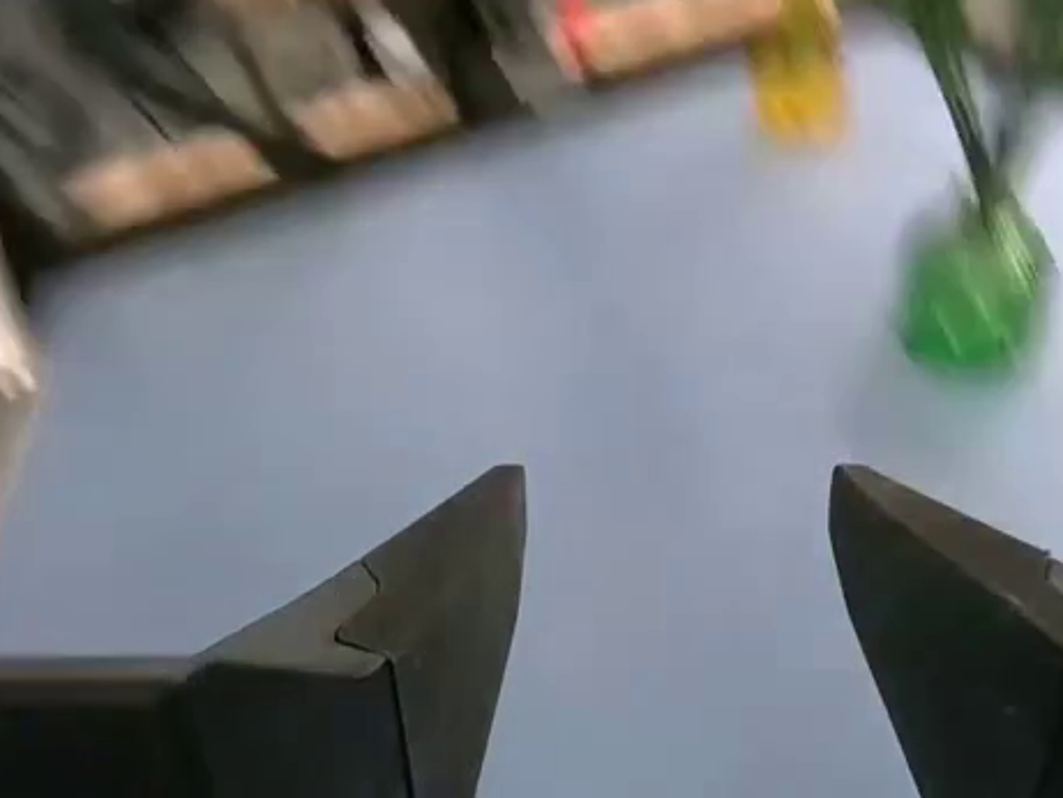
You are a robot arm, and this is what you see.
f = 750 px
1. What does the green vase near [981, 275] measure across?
5.8 cm
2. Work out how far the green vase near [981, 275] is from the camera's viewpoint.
32.2 cm
